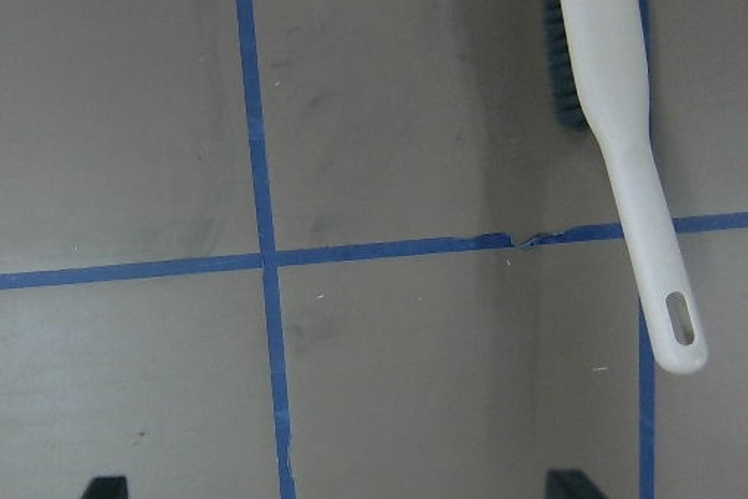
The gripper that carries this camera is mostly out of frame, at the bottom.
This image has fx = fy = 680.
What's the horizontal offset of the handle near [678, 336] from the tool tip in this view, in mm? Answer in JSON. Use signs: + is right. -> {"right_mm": 191}
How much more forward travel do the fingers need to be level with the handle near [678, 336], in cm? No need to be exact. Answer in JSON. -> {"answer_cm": 19}
